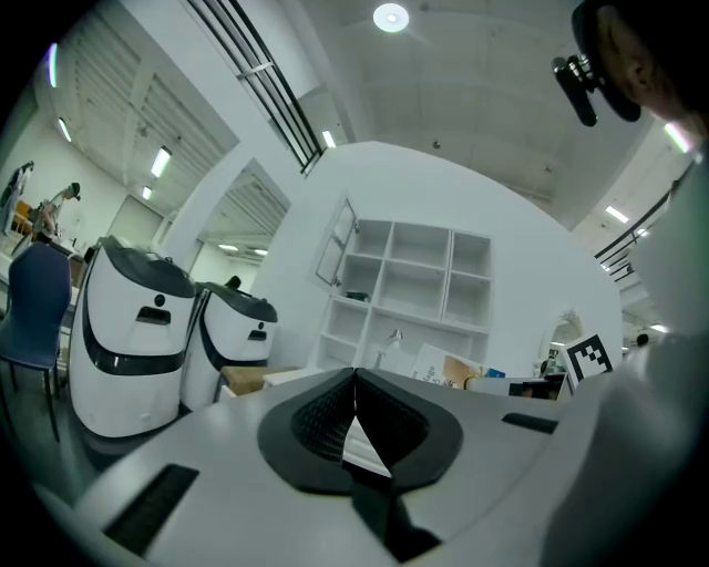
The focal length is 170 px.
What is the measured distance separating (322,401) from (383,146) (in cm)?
274.4

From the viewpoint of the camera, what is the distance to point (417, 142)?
316.6 centimetres

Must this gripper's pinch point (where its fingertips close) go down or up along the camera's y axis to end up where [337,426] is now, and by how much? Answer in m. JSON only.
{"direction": "down", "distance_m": 0.033}

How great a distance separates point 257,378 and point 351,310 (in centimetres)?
75.4

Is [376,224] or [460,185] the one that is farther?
[460,185]

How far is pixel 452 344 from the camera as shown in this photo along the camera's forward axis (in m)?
0.95

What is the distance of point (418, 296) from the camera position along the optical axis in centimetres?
113.5

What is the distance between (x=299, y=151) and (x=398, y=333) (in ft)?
8.83

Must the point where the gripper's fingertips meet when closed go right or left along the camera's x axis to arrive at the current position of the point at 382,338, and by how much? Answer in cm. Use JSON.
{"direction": "right", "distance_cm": 20.2}

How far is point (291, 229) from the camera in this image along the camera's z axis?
1.78 metres

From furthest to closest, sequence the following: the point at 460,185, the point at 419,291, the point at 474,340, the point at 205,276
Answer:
1. the point at 205,276
2. the point at 460,185
3. the point at 419,291
4. the point at 474,340

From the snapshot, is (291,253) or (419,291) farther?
(291,253)

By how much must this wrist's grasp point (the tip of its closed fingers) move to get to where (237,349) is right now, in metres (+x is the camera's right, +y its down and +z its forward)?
(-0.694, 0.328, 0.744)

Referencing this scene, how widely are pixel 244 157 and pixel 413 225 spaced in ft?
5.54

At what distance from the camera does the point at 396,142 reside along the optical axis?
333.7 centimetres

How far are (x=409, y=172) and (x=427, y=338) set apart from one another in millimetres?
1691

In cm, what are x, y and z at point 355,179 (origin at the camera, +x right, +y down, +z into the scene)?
(3.5, -123.9, 175.5)

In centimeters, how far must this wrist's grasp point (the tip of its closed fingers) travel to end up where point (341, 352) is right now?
112.5

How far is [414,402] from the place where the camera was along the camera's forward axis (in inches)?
2.62

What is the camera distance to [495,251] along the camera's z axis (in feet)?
3.42

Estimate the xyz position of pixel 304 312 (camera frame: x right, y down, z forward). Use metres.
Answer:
(-0.407, 0.229, 1.380)

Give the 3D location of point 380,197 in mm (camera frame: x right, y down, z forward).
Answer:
(283, -882, 1538)

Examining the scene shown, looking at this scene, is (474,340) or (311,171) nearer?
(474,340)

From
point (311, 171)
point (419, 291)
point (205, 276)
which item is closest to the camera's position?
point (419, 291)

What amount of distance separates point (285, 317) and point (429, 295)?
3.930 ft

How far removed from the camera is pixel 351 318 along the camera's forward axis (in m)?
1.21

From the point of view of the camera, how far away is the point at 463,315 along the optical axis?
0.99 metres
